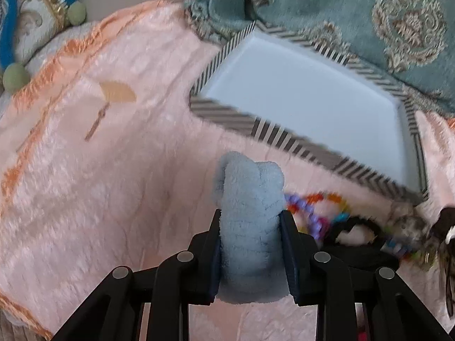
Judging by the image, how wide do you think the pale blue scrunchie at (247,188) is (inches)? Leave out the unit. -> 1.1
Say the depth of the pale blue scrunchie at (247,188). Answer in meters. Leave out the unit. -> 0.102
